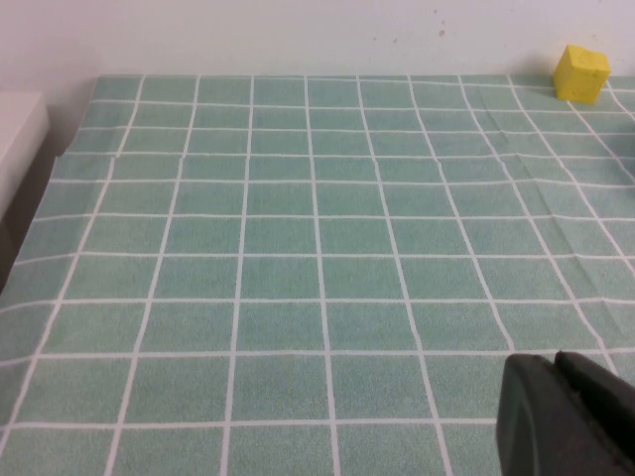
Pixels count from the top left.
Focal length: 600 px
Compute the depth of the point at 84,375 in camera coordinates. 33.4cm
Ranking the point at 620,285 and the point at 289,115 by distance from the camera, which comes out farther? the point at 289,115
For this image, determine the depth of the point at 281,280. 39.8cm
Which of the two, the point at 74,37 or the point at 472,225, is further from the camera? the point at 74,37
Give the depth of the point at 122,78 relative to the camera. 59.3cm
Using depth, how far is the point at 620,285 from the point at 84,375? 35.0cm
